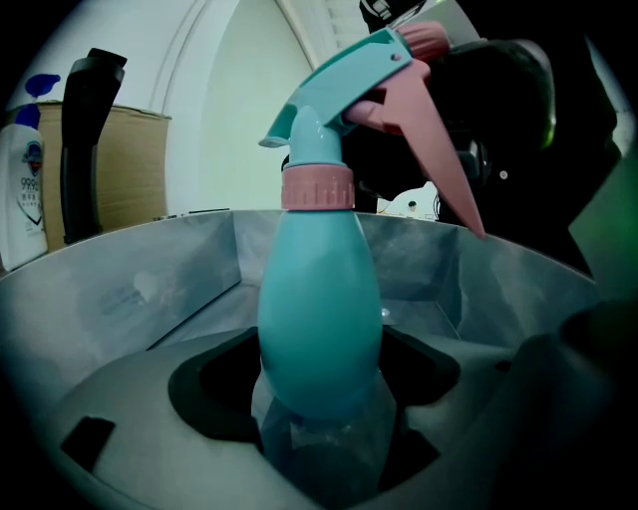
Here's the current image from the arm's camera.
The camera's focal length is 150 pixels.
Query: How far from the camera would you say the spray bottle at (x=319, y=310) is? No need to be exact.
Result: 5 centimeters.
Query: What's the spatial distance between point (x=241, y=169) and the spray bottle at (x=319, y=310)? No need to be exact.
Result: 83 centimeters.
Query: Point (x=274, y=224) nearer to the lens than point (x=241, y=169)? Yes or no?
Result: Yes.
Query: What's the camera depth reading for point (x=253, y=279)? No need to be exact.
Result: 26 centimeters.
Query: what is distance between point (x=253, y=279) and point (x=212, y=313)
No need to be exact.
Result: 9 centimeters.
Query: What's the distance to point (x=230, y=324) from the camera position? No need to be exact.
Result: 17 centimeters.
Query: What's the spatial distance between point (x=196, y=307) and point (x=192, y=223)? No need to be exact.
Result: 12 centimeters.
